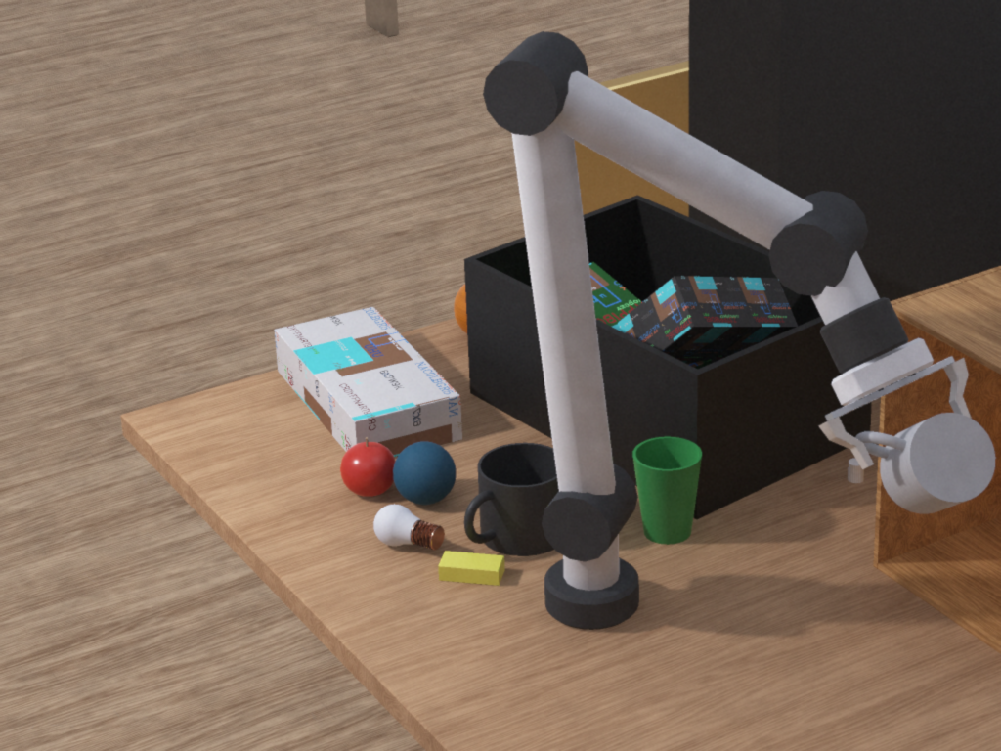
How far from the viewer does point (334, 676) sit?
3577 millimetres

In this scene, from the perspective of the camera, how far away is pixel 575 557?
231.8 cm

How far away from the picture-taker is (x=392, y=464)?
8.430ft

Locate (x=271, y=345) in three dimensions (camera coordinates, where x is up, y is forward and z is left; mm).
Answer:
(56, 4544, 430)

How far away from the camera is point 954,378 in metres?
2.180

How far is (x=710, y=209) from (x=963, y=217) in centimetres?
77.4

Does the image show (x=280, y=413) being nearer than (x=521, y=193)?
No

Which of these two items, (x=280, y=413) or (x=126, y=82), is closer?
(x=280, y=413)

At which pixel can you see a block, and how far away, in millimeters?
(471, 568), 2419 millimeters

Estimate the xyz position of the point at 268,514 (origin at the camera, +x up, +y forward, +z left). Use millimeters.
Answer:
(-147, 2561, 245)

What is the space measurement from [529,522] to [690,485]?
0.549 ft

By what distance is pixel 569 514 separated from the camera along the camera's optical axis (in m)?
2.298

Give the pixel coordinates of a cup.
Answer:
[667, 487]

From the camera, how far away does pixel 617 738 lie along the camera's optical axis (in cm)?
219.0

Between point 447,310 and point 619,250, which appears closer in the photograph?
point 619,250

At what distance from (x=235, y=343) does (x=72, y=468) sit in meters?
0.514

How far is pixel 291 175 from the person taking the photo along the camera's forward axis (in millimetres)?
5268

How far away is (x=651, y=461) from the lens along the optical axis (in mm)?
2492

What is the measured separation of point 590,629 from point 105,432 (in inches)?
81.79
